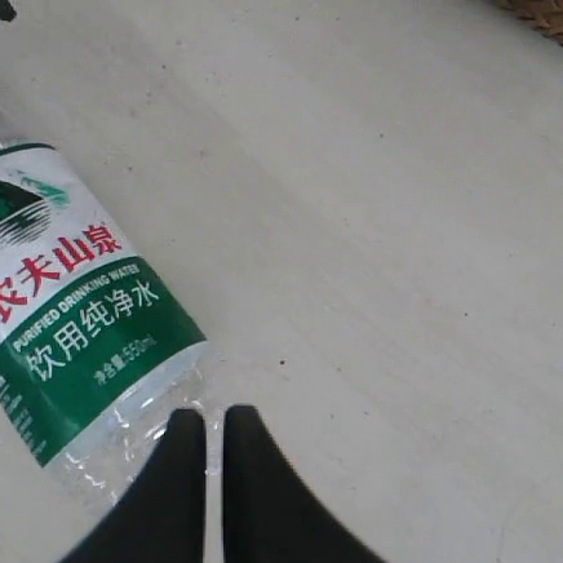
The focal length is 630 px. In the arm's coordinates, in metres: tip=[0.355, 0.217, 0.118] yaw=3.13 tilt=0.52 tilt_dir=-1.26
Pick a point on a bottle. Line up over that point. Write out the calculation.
Bottle: at (38, 297)
Going straight down, the gripper lands at: (264, 411)
Gap right in the image ~ -0.062 m
Gap up in the image ~ 0.035 m
Image right, in the arm's axes = (cos(yaw), sin(yaw)) = (cos(3.13), sin(3.13)) = (-1.000, 0.012)
Image up, in the arm's axes = (-sin(yaw), cos(yaw)) = (-0.012, -1.000)
Move = gap right * image right + gap up * image up = -0.062 * (-1.000, 0.012) + 0.035 * (-0.012, -1.000) = (0.062, -0.036) m
Goal = tip + move = (0.355, 0.217) + (0.062, -0.036) = (0.417, 0.181) m
Distance to move = sqrt(0.062**2 + (-0.036)**2) = 0.072 m
Already lined up (within 0.02 m)? 0.072 >= 0.02, so no
